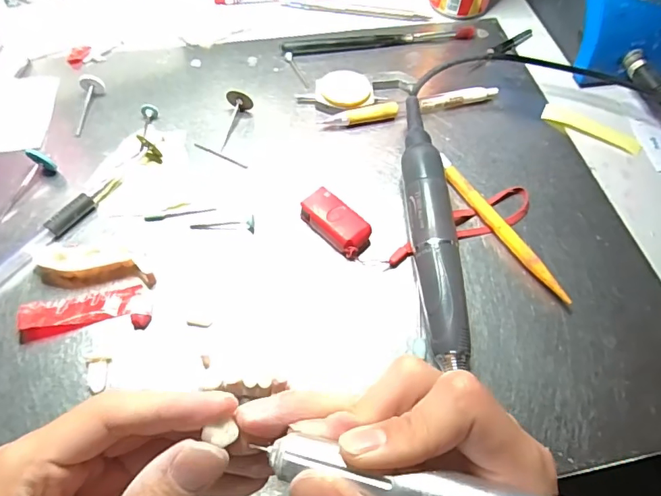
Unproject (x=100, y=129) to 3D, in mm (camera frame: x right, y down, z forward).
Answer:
(-164, -84, 336)

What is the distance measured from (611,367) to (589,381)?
1.6 centimetres

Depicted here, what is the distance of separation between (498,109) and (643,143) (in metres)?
0.113

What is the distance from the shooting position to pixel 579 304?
0.282 m

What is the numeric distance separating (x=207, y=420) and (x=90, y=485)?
57 millimetres

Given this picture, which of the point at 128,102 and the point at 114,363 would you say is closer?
the point at 114,363

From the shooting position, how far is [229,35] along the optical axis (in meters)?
0.413

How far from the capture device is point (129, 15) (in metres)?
0.401

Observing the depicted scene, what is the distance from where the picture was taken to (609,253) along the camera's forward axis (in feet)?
0.996

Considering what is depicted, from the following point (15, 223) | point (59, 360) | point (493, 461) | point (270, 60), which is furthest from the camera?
point (270, 60)

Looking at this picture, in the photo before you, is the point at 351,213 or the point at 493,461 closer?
the point at 493,461

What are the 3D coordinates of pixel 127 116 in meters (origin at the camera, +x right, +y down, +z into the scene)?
(-0.148, -0.096, 0.344)

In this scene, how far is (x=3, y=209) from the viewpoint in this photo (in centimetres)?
29.2

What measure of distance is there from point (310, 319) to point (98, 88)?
24.1 cm

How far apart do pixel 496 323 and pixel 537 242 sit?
68mm

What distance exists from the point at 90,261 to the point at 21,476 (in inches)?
5.28

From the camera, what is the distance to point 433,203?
0.935ft

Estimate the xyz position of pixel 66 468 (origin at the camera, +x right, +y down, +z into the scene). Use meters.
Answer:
(-0.090, 0.075, 0.160)

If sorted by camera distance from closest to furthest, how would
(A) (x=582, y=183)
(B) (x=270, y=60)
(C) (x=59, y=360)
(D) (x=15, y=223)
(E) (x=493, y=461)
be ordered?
(E) (x=493, y=461) < (C) (x=59, y=360) < (D) (x=15, y=223) < (A) (x=582, y=183) < (B) (x=270, y=60)

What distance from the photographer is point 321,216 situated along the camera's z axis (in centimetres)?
28.6

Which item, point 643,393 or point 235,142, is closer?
point 643,393

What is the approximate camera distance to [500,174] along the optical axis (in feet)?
1.093

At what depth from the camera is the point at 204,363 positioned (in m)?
0.247
